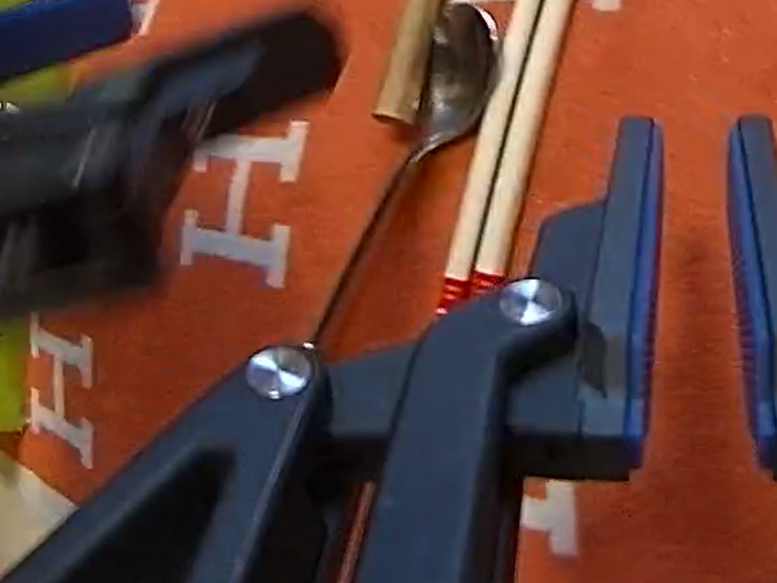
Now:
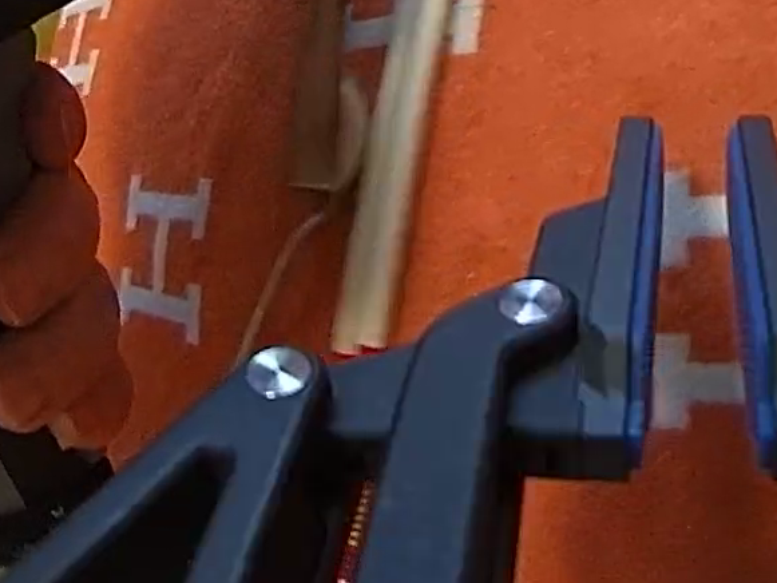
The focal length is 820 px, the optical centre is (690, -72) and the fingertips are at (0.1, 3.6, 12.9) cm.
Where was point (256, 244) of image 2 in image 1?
[360, 185]
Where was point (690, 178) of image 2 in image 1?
out of view
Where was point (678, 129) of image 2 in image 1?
out of view
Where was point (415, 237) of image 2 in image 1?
[546, 177]
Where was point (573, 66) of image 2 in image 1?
[721, 24]
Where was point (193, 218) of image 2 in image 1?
[282, 160]
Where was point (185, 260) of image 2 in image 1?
[270, 201]
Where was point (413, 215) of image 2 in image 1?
[541, 158]
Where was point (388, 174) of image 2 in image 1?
[513, 119]
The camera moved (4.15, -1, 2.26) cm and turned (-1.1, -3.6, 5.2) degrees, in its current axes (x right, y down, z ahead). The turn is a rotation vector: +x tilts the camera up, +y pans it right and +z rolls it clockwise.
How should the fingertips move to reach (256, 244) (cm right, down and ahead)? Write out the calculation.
Same point in image 1: (360, 185)
Lens distortion: too large to triangulate
Estimated depth ≈ 16.7 cm
Right of the camera ≈ -10.5 cm
Down from the camera ≈ 7.6 cm
From the fingertips = (right, down, depth) − fingertips = (-10.5, 7.6, 16.7) − (0.1, 3.6, 12.9) = (-10.6, 4.0, 3.8) cm
Would closing now pinch that exact spot? no
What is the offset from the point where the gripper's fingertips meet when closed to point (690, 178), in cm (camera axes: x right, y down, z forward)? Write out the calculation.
Same point in image 1: out of view, so can't triangulate
Estimated depth ≈ 13.5 cm
Right of the camera ≈ 0.0 cm
Down from the camera ≈ 4.3 cm
From the fingertips = (right, down, depth) − fingertips = (0.0, 4.3, 13.5) − (0.1, 3.6, 12.9) = (-0.1, 0.7, 0.6) cm
Would closing now pinch that exact spot? yes
